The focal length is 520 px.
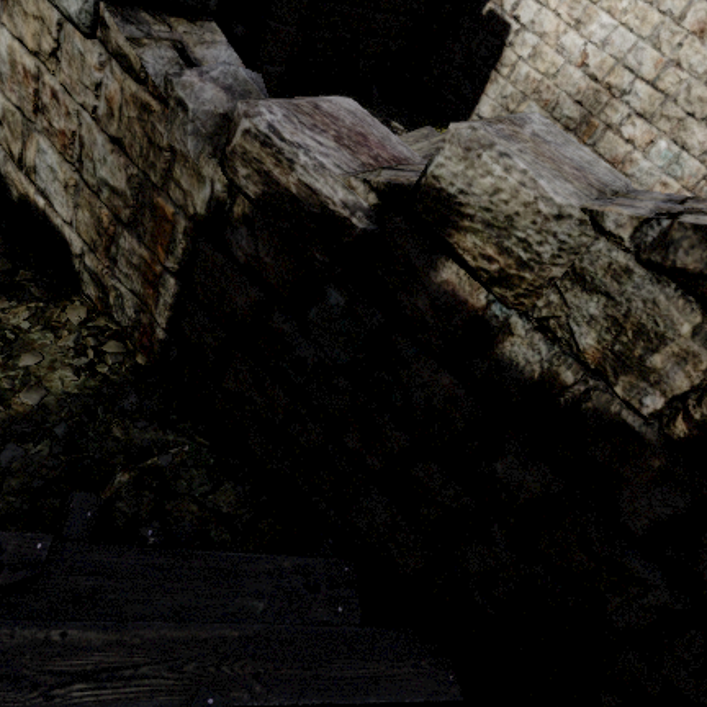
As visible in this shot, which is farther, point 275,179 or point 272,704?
point 272,704

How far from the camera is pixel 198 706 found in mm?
2545

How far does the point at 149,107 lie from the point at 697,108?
31.1 ft

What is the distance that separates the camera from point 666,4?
8.10 metres

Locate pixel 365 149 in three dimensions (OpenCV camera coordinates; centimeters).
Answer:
(7, -107, 265)

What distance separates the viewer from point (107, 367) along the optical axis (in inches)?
154

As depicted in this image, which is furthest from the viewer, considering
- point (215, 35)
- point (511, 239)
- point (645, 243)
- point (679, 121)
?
point (679, 121)

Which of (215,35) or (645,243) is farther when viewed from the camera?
(215,35)

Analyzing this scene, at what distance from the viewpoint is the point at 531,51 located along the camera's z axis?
968 cm

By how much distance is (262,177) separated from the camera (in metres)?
2.58

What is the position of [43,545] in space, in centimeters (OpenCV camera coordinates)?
(-150, 93, 280)

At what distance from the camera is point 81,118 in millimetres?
3412

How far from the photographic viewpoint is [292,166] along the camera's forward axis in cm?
244

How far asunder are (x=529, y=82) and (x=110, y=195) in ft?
30.6

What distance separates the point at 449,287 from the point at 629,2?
9.63m

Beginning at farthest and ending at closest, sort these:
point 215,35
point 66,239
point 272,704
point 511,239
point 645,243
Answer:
point 66,239, point 215,35, point 272,704, point 511,239, point 645,243

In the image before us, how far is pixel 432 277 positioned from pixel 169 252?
1.90 metres

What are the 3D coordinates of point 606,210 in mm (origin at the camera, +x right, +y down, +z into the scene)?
(898, -511, 1747)

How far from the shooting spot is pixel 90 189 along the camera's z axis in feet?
11.9

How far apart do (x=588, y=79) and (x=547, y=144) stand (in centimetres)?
910

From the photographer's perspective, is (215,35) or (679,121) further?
(679,121)

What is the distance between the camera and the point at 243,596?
3020 millimetres

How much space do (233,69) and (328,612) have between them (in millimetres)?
3091
